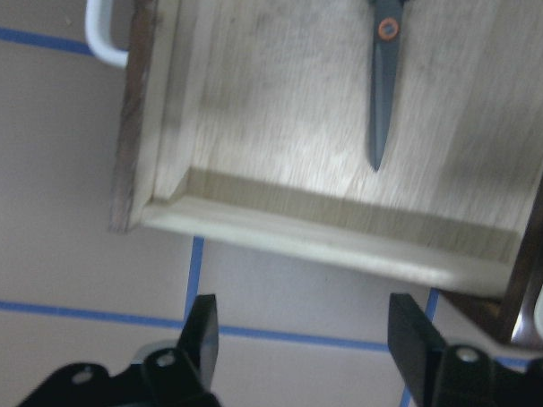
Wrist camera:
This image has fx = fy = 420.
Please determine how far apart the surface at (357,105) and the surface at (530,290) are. About 16.9 centimeters
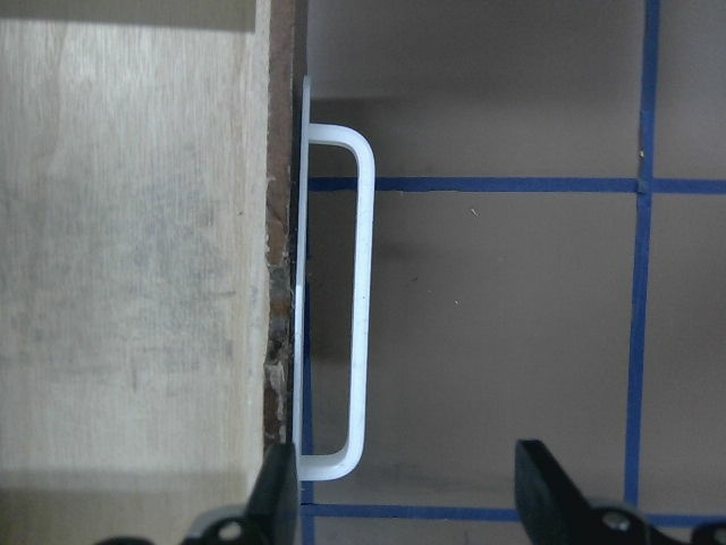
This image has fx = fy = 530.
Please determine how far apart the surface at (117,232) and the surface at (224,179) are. About 5.8 centimeters
